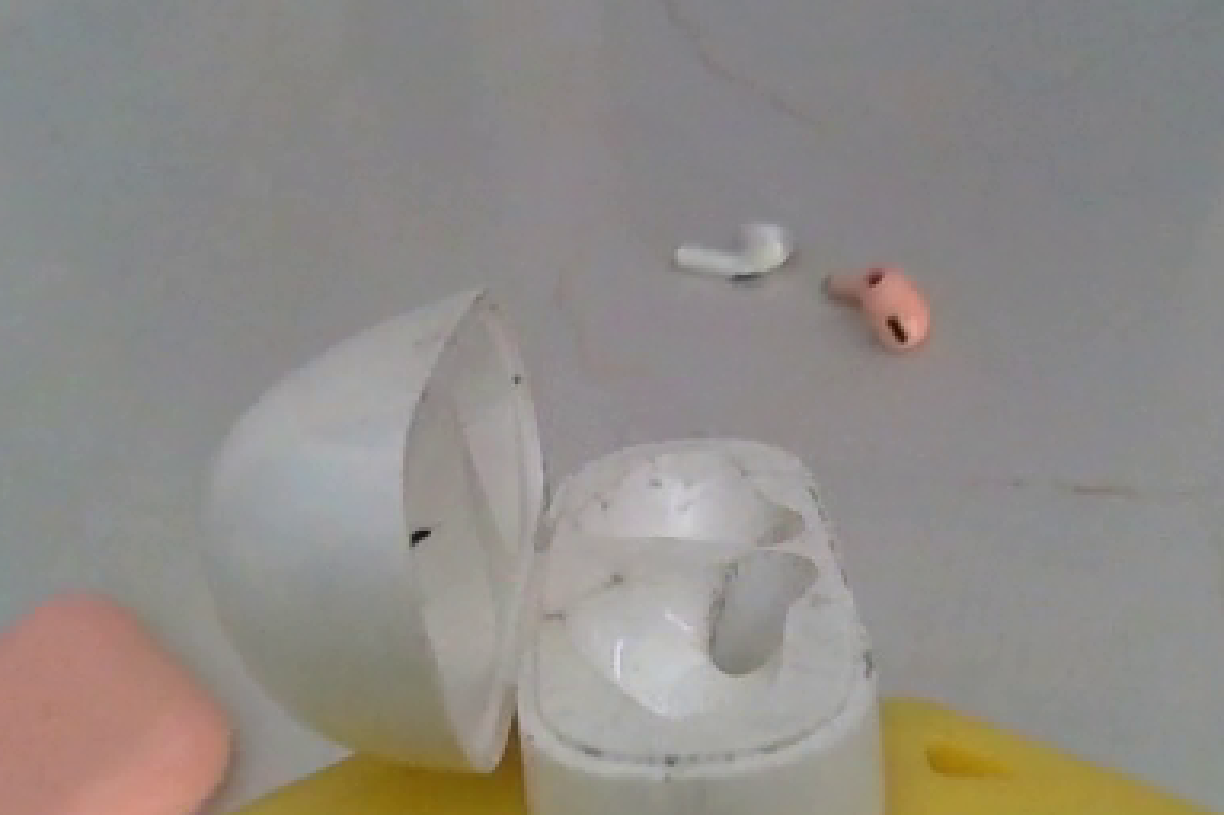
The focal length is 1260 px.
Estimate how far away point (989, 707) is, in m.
0.246
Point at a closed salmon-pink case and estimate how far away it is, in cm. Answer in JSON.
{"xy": [68, 743], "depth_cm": 23.0}
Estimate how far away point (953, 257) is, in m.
0.342
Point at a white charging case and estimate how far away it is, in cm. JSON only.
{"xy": [701, 765], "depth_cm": 6.1}
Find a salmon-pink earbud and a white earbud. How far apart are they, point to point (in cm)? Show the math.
Salmon-pink earbud: pixel (883, 305), depth ≈ 31.0 cm
White earbud: pixel (739, 263), depth ≈ 34.1 cm
Difference across the image ≈ 3.6 cm
Depth difference = 34.1 − 31.0 = 3.1 cm
Total distance = √(difference across the image² + depth difference²) = √(3.6² + 3.1²) = 4.8 cm
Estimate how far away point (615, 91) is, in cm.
40.9
